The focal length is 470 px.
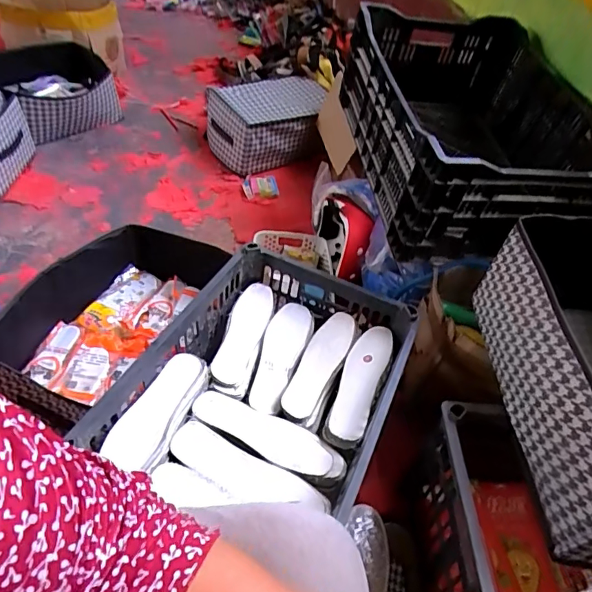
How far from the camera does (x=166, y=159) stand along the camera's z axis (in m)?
1.551

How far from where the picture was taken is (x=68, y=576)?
24.0 cm

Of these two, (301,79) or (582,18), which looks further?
(301,79)

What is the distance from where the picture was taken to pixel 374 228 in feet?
3.518

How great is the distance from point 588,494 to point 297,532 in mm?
356

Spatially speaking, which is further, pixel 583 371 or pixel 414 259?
pixel 414 259

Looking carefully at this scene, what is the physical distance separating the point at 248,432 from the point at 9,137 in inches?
49.59

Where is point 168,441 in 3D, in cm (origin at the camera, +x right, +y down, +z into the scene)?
(-17.8, 20.4, 66.2)

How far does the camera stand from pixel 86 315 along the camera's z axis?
1004mm

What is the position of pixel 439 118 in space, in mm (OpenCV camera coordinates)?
(389, -482, 1281)

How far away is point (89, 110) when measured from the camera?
1.799 metres

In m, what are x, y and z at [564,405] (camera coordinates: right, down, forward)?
(0.310, 0.126, 0.546)

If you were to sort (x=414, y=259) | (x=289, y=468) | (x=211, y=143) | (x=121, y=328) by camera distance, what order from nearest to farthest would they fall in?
(x=289, y=468)
(x=414, y=259)
(x=121, y=328)
(x=211, y=143)

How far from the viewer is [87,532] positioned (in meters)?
0.251

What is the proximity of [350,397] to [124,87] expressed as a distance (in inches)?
70.01

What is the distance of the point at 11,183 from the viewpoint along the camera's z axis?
4.638ft

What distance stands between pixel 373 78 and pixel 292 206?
0.566 m

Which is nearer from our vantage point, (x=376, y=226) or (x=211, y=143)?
(x=376, y=226)

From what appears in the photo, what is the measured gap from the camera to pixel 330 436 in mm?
698

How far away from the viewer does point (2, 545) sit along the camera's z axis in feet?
0.662

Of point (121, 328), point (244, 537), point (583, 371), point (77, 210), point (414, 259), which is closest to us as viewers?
point (244, 537)

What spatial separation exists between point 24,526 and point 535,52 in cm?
137.8

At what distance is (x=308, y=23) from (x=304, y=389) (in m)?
1.783
